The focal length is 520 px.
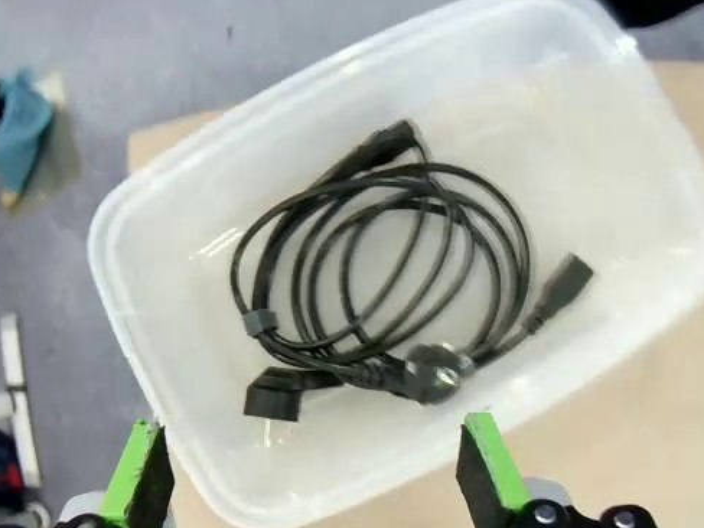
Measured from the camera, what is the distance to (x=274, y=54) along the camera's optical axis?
1331 millimetres

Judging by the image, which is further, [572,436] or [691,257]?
[572,436]

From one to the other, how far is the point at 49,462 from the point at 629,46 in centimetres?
156.7

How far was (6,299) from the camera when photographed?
4.320ft

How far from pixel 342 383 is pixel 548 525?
0.251 meters

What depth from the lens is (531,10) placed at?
0.278 metres

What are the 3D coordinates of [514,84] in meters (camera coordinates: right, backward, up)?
(0.120, -0.357, 0.132)

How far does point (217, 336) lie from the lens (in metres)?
0.362

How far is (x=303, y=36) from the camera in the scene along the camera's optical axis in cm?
133.1

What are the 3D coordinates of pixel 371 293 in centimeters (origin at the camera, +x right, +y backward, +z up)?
(1.4, -36.0, -2.0)

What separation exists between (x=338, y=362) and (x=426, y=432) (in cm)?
7.6

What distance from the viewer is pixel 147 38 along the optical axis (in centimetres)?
137.5

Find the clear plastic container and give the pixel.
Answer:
(165, 372)

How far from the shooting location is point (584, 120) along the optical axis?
12.77 inches

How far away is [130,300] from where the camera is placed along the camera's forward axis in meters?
0.274

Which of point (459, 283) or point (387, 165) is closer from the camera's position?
point (459, 283)

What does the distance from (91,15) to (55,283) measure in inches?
34.24

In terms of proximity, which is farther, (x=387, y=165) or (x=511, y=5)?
(x=387, y=165)
